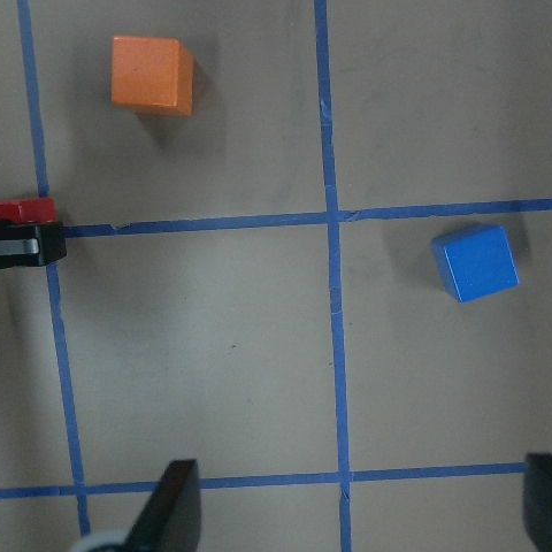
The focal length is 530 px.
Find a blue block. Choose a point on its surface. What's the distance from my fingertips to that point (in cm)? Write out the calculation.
Where the fingertips would meet: pixel (359, 472), depth ≈ 16.0 cm
Blue block: pixel (473, 255), depth ≈ 41.4 cm
Forward = object depth − fingertip depth = 41.4 − 16.0 = 25.4 cm
Right of the fingertips ≈ 10.6 cm
Down from the fingertips ≈ -7.3 cm
Straight-line distance = √(forward² + right² + down²) = √(25.4² + 10.6² + (-7.3)²) = 28.5 cm
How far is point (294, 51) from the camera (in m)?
0.440
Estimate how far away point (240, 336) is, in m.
0.474
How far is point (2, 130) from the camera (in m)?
0.447
